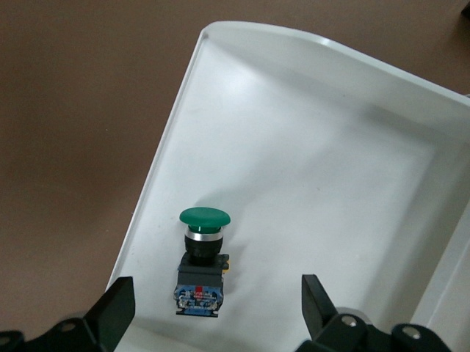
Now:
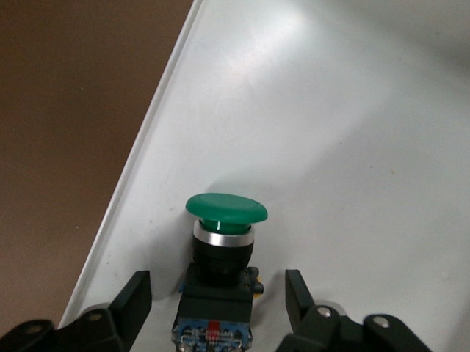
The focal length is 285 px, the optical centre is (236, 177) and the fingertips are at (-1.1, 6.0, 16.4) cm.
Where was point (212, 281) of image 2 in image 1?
[197, 262]
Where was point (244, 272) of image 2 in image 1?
[219, 257]
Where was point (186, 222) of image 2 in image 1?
[181, 226]
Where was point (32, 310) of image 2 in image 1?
[77, 291]
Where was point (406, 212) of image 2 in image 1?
[329, 215]
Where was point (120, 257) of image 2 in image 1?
[140, 249]
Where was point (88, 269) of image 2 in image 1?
[120, 258]
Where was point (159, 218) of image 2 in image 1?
[164, 224]
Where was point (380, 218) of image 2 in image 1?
[311, 220]
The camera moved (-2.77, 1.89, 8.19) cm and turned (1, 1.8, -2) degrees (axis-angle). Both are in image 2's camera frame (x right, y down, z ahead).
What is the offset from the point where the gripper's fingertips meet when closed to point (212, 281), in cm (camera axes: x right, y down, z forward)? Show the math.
In image 1: (197, 262)
Lens distortion: small
With the camera's turn undone = (197, 262) rotated by (-1, -1.8, 2) degrees = (185, 266)
Shift in x = 185 - 212 = -27 px
Pixels from centre = 185 - 236 = -51 px
Depth = (focal length * move right - pixels from centre * move ahead) / shift = (285 * (-2.77) - (-51) * 8.19) / (-27) = (-789.45 - (-417.69)) / (-27) = -371.76 / (-27) = 13.8 cm
Right of the camera = (x - centre x) * depth / focal length = (212 - 236) * 13.8 / 285 = -1.2 cm
Down from the camera = (y - centre y) * depth / focal length = (281 - 177) * 13.8 / 285 = 5.0 cm
Offset = (right, down, depth) - fingertips = (-1.2, 5.0, 13.8) - (-1.1, 6.0, 16.4) = (-0.1, -1.0, -2.6) cm
Between the fingers? maybe
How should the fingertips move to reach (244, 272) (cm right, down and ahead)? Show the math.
In image 1: (219, 257)
Lens distortion: small
With the camera's turn undone = (219, 257) rotated by (-1, -1.8, 2) degrees = (207, 262)
Shift in x = 207 - 244 = -37 px
Pixels from centre = 207 - 236 = -29 px
Depth = (focal length * move right - pixels from centre * move ahead) / shift = (285 * (-2.77) - (-29) * 8.19) / (-37) = (-789.45 - (-237.51)) / (-37) = -551.94 / (-37) = 14.9 cm
Right of the camera = (x - centre x) * depth / focal length = (244 - 236) * 14.9 / 285 = 0.4 cm
Down from the camera = (y - centre y) * depth / focal length = (272 - 177) * 14.9 / 285 = 5.0 cm
Offset = (right, down, depth) - fingertips = (0.4, 5.0, 14.9) - (-1.1, 6.0, 16.4) = (1.5, -1.0, -1.5) cm
Between the fingers? maybe
